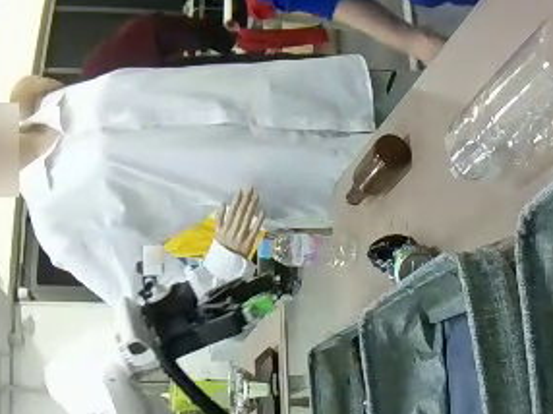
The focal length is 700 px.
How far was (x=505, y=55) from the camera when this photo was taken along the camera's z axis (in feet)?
2.297

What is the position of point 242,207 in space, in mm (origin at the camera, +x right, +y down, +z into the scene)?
(-63, 1, 1283)

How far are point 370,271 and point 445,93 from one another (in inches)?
14.21

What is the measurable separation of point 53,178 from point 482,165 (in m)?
0.874

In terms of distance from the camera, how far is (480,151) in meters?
0.752

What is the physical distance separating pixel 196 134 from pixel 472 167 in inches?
26.27

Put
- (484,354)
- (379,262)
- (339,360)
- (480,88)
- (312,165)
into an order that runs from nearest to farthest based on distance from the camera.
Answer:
(484,354)
(480,88)
(379,262)
(339,360)
(312,165)

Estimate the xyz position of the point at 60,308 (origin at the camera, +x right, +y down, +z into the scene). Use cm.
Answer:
(-191.3, 85.5, 593.0)

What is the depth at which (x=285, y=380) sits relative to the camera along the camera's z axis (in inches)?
95.39

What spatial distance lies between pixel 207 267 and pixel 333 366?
1.147 feet

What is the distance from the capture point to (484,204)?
0.738 metres

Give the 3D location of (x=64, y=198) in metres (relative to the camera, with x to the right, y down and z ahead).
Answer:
(-0.409, -0.023, 1.311)

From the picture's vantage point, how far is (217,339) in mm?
906

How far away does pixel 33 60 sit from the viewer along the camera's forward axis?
5433 mm

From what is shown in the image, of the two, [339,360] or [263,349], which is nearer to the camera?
[339,360]

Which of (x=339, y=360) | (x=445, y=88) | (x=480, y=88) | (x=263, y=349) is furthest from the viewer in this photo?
(x=263, y=349)

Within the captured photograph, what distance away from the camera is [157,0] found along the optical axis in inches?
231.81

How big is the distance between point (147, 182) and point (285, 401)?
1331 mm

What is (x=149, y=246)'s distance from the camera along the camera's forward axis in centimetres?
136.9

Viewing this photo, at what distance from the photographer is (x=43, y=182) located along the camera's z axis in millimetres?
1323

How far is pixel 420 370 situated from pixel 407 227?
0.233m

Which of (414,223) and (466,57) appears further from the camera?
(414,223)

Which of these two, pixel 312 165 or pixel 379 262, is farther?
pixel 312 165
